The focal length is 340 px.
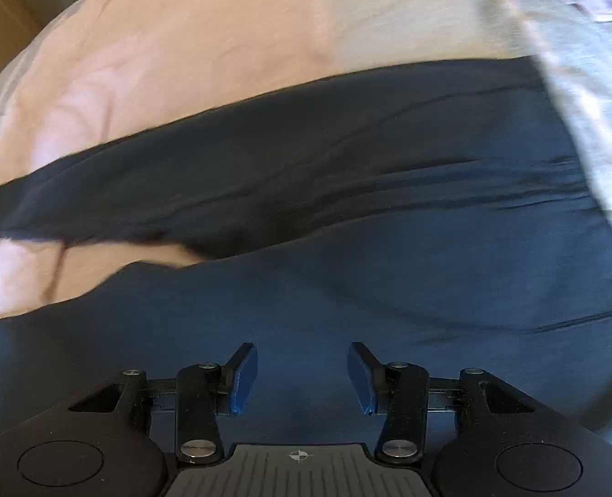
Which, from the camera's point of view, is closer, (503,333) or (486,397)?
(486,397)

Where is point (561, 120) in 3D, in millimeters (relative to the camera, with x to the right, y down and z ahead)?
(222, -114, 221)

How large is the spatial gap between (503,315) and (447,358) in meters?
0.046

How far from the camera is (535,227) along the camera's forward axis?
20.1 cm

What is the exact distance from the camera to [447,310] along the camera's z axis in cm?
19.6

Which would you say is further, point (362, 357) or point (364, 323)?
point (364, 323)

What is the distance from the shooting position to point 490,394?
0.250 ft

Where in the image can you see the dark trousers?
[344, 235]

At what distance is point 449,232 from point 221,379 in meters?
0.176

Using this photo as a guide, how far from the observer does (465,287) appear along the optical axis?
199 mm

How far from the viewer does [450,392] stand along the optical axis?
0.266 feet

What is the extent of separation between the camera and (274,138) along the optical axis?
0.930ft

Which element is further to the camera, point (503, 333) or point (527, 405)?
point (503, 333)

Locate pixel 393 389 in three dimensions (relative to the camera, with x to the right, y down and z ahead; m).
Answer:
(0.025, 0.039, 0.088)

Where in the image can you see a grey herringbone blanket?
(611,88)

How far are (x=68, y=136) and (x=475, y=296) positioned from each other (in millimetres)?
527

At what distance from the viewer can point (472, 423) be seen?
6.1 cm

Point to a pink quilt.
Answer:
(153,43)

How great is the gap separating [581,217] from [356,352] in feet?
0.711

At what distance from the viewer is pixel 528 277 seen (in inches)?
7.55
